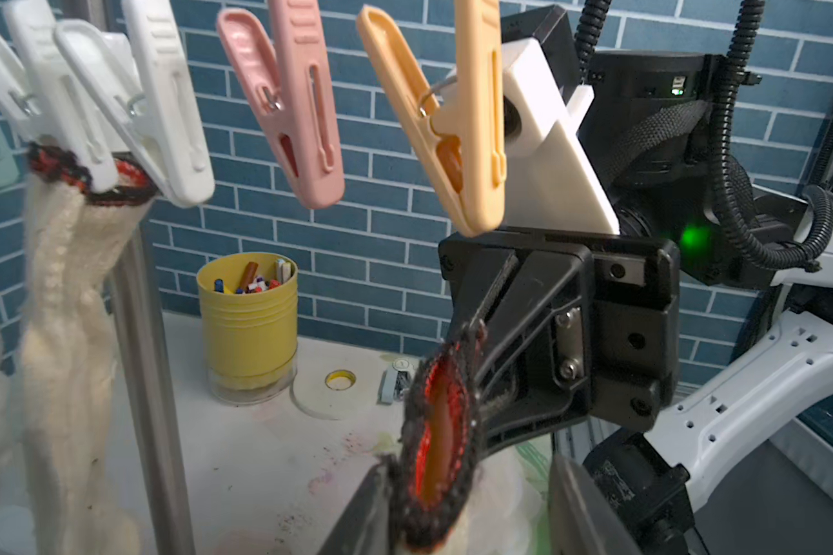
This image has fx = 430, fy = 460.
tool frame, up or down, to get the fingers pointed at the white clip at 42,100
Shift up.
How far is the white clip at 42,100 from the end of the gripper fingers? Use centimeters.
18.4 centimetres in a straight line.
